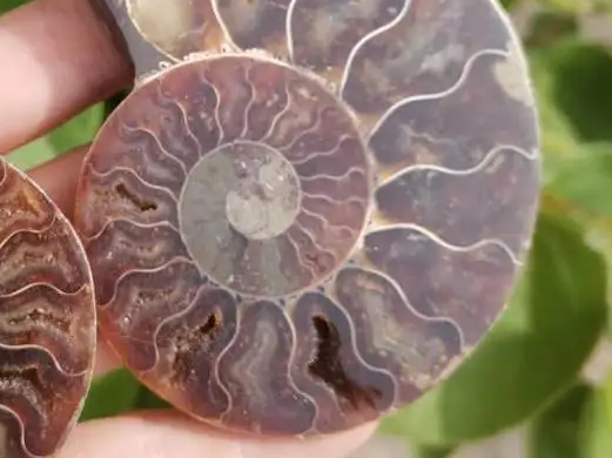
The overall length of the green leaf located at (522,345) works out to 0.05 meters.
